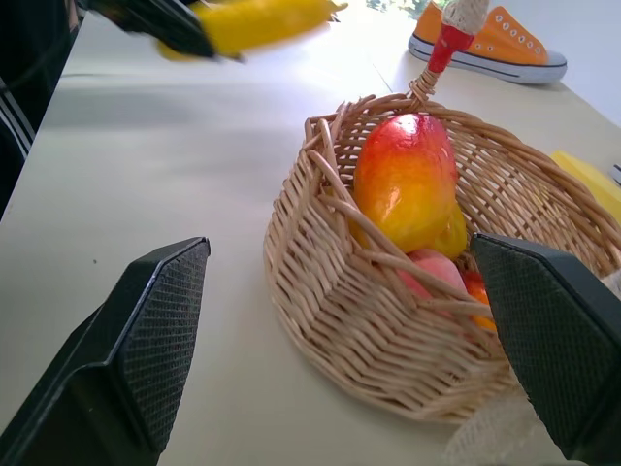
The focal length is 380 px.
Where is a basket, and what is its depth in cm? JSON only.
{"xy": [389, 339], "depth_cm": 17.2}
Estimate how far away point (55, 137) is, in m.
0.32
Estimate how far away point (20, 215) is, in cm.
25.7
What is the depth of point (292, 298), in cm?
21.5
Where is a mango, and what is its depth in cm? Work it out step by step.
Pixel: (408, 179)
Edge pixels: (353, 184), (455, 181)
Size in the image = sqrt((455 - 353)**2 + (184 - 181)**2) = 102 px
Actual size ~ 5.7 cm
Depth = focal length * actual size / size in the image = 380 * 5.7 / 102 = 21.2 cm
